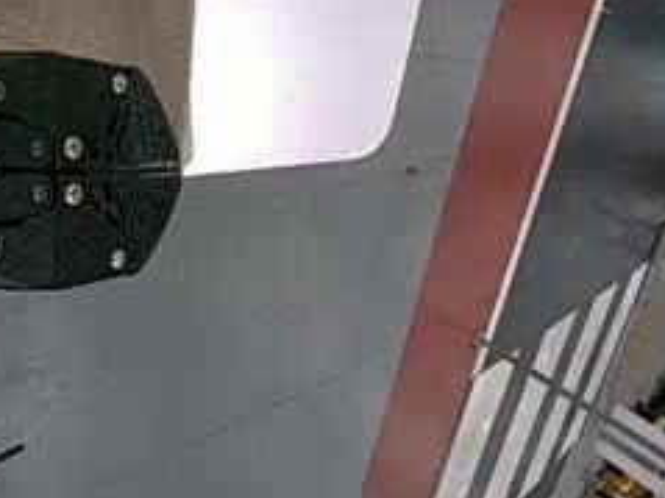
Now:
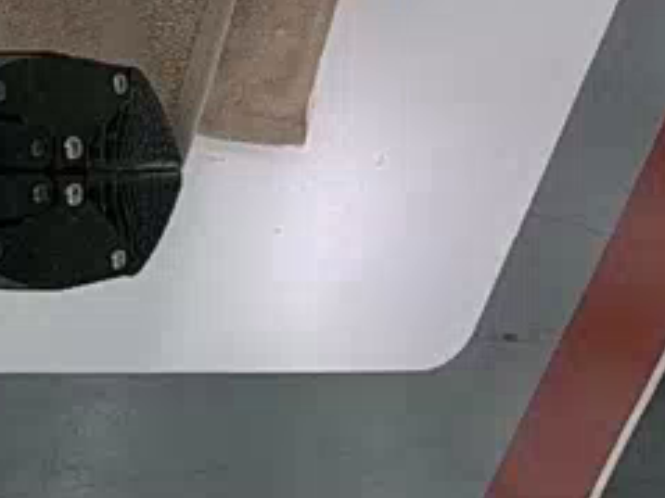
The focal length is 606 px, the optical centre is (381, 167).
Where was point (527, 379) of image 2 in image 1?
[431, 206]
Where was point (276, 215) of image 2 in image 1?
[219, 33]
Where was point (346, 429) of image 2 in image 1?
[280, 281]
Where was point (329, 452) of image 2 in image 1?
[270, 303]
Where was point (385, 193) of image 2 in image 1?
[303, 4]
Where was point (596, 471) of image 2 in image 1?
[500, 273]
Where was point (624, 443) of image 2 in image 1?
[519, 245]
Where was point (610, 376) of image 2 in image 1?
[500, 191]
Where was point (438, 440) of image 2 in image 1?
[363, 274]
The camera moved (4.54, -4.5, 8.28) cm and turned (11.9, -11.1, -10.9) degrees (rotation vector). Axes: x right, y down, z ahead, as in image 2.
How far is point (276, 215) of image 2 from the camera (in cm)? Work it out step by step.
In image 1: (219, 33)
Lens distortion: small
Without the rotation = (219, 33) rotated by (-11.9, 11.1, 10.9) degrees = (357, 147)
Parallax in x = 357 − 276 = 81 px
Pixels from centre = 357 − 381 = -24 px
Depth = (focal length × move right − pixels from centre × move ahead) / parallax = (606 × 4.54 − (-24) × 8.28) / 81 = (2751.24 − (-198.72)) / 81 = 2949.96 / 81 = 36.4 cm
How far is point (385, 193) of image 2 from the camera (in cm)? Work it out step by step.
In image 1: (303, 4)
Lens distortion: small
Without the rotation = (303, 4) rotated by (-11.9, 11.1, 10.9) degrees = (441, 133)
Parallax in y = 133 − 193 = -60 px
Pixels from centre = 133 − 167 = -34 px
Depth = (focal length × move down − pixels from centre × move ahead) / parallax = (606 × (-4.5) − (-34) × 8.28) / (-60) = (-2727 − (-281.52)) / (-60) = -2445.48 / (-60) = 40.8 cm
